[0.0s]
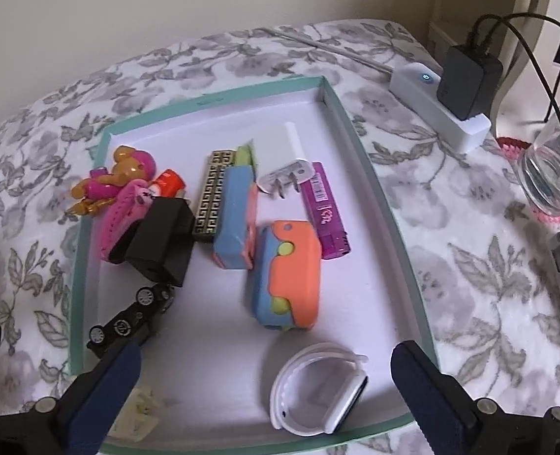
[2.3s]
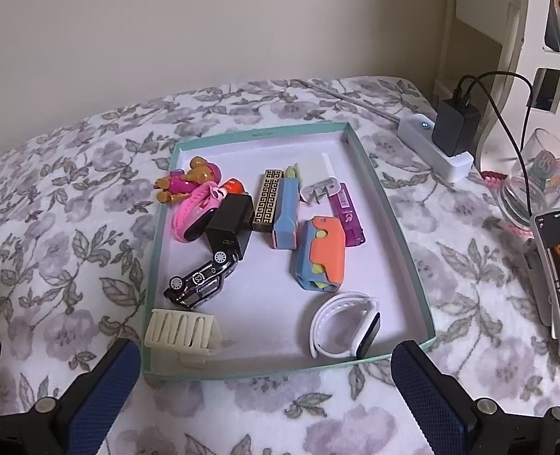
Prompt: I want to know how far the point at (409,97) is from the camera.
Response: 48.6 centimetres

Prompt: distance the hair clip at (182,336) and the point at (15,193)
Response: 51.3 centimetres

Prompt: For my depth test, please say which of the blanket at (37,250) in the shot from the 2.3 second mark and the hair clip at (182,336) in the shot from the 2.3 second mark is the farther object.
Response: the blanket

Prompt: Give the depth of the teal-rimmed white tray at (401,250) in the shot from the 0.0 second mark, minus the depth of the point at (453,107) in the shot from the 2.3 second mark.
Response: -10.7 centimetres

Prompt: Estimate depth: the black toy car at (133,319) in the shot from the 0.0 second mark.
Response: 16.6 centimetres

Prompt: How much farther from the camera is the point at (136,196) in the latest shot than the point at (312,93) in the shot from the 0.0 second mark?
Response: 7.8 centimetres

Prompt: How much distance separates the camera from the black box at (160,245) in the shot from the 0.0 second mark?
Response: 17.8 centimetres

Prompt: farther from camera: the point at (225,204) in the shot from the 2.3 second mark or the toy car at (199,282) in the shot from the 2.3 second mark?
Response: the point at (225,204) in the shot from the 2.3 second mark

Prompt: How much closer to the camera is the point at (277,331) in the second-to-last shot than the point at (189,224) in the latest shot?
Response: 10.1 centimetres

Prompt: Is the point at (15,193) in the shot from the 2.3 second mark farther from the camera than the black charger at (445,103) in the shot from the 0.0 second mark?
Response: yes

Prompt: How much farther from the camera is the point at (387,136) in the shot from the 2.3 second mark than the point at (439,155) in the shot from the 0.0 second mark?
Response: 15.5 centimetres

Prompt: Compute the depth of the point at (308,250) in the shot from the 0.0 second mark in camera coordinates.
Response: 18.9 centimetres

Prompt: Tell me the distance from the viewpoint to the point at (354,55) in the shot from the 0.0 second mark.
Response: 33.6 centimetres

